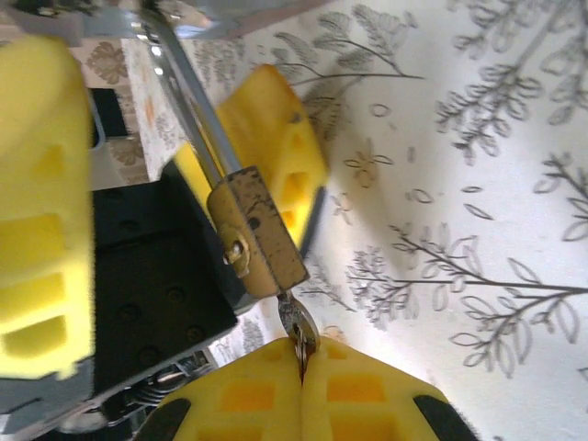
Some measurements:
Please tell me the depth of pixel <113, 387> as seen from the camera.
It's roughly 0.096 m from the lens.

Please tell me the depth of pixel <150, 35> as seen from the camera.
It's roughly 0.085 m from the lens.

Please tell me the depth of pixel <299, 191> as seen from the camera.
It's roughly 0.106 m from the lens.

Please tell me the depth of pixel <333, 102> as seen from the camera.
It's roughly 0.103 m from the lens.

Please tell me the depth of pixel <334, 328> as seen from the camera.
It's roughly 0.131 m from the lens.

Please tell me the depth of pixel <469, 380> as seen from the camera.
It's roughly 0.080 m from the lens.

